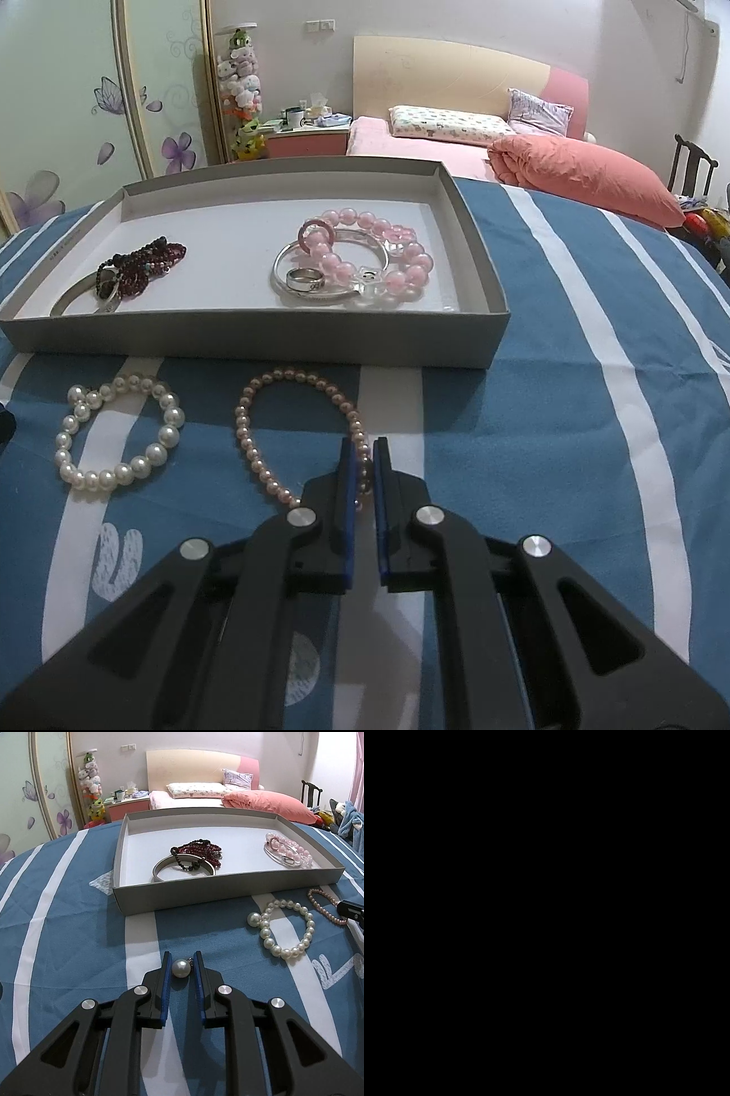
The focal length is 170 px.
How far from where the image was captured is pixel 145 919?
15.5cm

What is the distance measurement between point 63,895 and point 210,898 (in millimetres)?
175

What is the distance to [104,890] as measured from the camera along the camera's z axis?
0.180 m

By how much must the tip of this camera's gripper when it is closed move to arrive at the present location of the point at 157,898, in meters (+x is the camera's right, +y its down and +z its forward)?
(-0.021, -0.048, 0.016)

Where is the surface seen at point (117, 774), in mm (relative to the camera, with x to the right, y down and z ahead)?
(-765, -1656, 1431)

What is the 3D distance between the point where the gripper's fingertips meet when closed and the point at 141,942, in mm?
37

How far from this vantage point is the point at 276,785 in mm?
1816

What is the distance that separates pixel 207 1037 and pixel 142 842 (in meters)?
0.259

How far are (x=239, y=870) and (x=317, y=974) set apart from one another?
0.150 metres

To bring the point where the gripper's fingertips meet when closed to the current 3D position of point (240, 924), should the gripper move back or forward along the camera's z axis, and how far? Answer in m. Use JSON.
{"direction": "forward", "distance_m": 0.022}

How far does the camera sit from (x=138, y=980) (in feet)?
0.392

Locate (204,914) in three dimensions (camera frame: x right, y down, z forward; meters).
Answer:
(0.021, 0.000, 0.160)

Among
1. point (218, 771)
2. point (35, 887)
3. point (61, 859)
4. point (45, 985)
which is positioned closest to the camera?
point (45, 985)

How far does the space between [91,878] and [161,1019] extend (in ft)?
0.635

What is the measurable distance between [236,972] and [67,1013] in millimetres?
139

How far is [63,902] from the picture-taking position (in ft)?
0.555

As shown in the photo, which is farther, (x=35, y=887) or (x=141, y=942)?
(x=35, y=887)

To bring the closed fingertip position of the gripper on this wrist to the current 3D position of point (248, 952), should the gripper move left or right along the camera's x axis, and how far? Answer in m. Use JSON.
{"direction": "right", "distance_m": 0.055}

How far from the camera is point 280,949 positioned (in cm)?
12.6

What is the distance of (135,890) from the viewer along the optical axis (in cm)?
13.5

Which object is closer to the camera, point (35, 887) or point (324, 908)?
point (324, 908)

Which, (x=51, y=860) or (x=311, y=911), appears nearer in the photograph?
(x=311, y=911)

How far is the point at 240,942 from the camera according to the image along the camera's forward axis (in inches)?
5.52

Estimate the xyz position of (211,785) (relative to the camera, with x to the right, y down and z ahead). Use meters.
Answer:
(0.338, -1.479, 1.564)

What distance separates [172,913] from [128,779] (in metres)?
2.202

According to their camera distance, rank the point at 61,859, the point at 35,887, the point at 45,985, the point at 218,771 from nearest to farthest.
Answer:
the point at 45,985
the point at 35,887
the point at 61,859
the point at 218,771

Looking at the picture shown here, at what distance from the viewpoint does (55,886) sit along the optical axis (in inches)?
7.52
